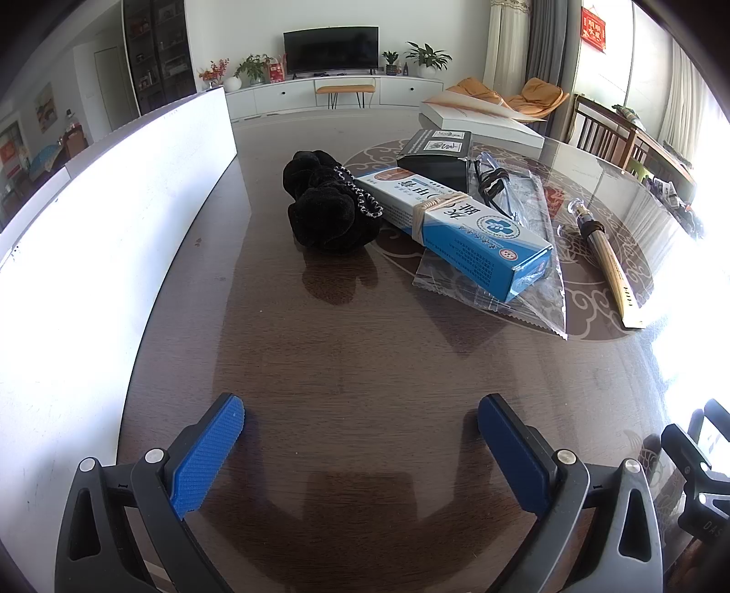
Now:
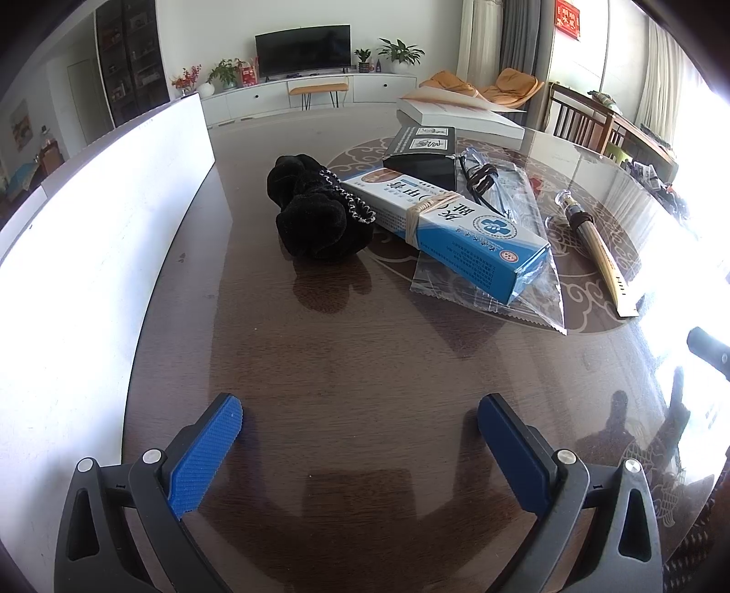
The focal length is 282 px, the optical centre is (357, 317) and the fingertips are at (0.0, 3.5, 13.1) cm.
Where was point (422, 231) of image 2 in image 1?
[427, 227]
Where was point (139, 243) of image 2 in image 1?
[158, 225]
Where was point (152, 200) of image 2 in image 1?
[173, 186]
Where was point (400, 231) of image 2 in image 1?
[407, 228]
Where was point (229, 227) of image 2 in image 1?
[247, 216]
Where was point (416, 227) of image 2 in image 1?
[422, 224]
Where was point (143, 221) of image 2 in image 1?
[163, 205]
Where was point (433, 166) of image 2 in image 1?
[446, 168]
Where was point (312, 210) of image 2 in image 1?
[322, 202]
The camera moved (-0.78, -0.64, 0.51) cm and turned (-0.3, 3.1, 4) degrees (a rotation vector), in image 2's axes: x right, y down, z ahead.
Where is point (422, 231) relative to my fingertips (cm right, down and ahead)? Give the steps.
Same point in image 1: (427, 227)
Lens distortion: small
Without the rotation = (427, 227) rotated by (0.3, -3.1, -4) degrees = (405, 222)
Shift in x = 405 - 422 = -17 px
Pixels from centre = 405 - 357 = 48 px
Depth = (focal length * move right - pixels from centre * move ahead) / shift = (282 * (-0.78) - 48 * 0.51) / (-17) = (-219.96 - 24.48) / (-17) = -244.44 / (-17) = 14.4 cm
Right of the camera ~ 3.5 cm
Down from the camera ~ -4.6 cm
Offset = (right, down, depth) - fingertips = (3.5, -4.6, 14.4) - (0.0, 3.5, 13.1) = (3.5, -8.1, 1.3) cm
Between the fingers? no
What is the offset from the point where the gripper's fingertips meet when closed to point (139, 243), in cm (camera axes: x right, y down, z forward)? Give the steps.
Same point in image 1: (158, 225)
Lens distortion: too large to triangulate
Depth ~ 14.1 cm
Right of the camera ~ -14.5 cm
Down from the camera ~ -4.9 cm
Offset = (right, down, depth) - fingertips = (-14.5, -4.9, 14.1) - (0.0, 3.5, 13.1) = (-14.5, -8.4, 1.0) cm
Between the fingers? no
